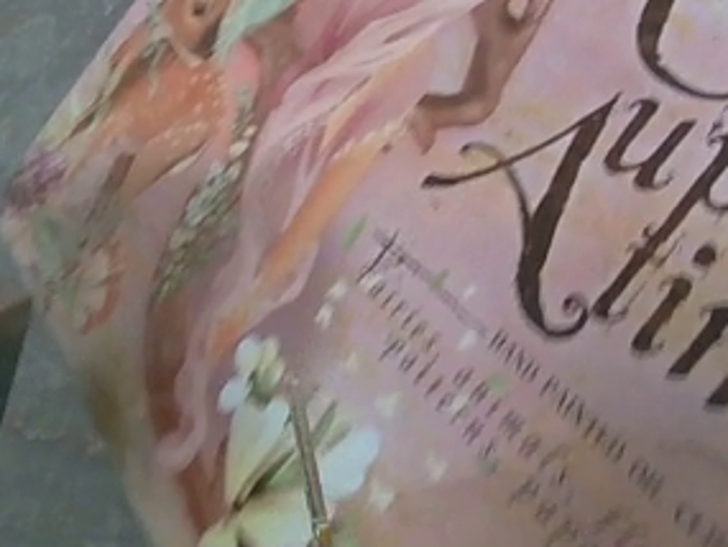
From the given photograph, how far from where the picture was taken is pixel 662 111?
12.9 centimetres

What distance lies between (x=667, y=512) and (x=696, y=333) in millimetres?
21

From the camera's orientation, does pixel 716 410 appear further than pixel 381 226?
No

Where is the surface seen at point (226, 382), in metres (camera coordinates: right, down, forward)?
(-0.022, 0.017, 0.159)

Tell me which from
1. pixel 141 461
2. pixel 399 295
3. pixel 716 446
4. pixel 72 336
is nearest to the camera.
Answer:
pixel 716 446

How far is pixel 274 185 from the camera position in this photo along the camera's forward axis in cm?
17.1

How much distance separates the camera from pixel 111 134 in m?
0.220

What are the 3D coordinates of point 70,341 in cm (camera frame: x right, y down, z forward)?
(-5.9, 1.4, 20.0)

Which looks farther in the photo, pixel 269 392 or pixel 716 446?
pixel 269 392

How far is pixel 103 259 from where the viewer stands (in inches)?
7.94

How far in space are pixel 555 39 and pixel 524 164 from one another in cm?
1.9

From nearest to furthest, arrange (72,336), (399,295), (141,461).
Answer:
(399,295), (141,461), (72,336)

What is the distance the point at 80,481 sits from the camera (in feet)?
1.093

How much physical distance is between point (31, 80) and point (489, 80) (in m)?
0.381

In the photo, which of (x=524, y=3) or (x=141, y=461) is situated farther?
(x=141, y=461)

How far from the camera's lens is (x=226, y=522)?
145 millimetres

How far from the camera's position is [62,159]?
0.759 ft

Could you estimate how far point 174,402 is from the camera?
0.166 metres

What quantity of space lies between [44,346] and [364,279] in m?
0.264

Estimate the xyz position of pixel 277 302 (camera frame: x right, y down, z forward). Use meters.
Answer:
(-0.014, 0.005, 0.158)

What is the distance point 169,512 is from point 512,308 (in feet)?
0.220

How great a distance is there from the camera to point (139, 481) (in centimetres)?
16.6

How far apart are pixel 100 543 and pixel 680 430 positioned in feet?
0.789
